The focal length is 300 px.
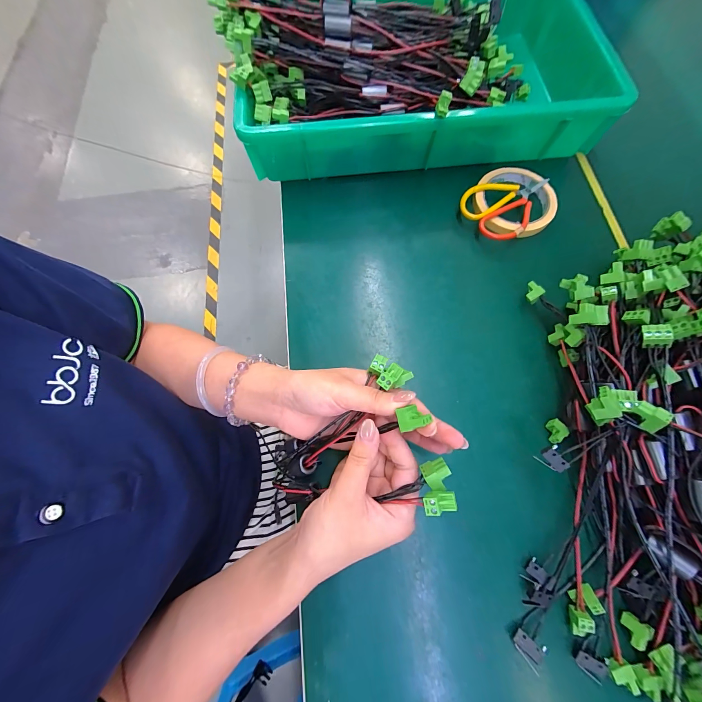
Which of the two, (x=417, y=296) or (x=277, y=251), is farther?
(x=277, y=251)

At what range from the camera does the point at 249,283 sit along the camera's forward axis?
4.327ft

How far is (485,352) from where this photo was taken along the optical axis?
0.307 meters

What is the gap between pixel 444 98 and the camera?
29.6 centimetres

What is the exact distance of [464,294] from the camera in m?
0.332

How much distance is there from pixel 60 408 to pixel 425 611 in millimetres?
305

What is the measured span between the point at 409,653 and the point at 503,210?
1.440ft

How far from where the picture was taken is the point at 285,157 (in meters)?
0.344

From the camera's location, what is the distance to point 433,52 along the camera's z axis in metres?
0.328

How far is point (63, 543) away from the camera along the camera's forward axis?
0.176 meters

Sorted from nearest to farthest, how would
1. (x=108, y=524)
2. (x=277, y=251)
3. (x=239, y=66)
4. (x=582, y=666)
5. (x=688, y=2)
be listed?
(x=108, y=524), (x=582, y=666), (x=239, y=66), (x=688, y=2), (x=277, y=251)

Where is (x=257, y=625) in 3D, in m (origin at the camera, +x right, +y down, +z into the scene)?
(-0.066, 0.193, 0.209)

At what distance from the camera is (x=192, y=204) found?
1499 mm

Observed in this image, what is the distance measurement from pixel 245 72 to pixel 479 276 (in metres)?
0.343

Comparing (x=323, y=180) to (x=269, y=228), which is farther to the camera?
(x=269, y=228)

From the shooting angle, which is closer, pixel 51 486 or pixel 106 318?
pixel 51 486

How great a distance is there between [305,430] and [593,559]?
26.3 centimetres

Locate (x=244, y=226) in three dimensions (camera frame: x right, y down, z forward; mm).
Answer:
(-492, -574, 1374)

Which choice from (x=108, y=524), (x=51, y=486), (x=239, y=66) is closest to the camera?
(x=51, y=486)

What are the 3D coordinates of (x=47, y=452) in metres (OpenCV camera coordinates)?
(-0.183, 0.061, 0.179)

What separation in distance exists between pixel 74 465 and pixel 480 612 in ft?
1.049

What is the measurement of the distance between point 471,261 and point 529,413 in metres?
0.180

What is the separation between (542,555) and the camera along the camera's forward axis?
24.6 centimetres
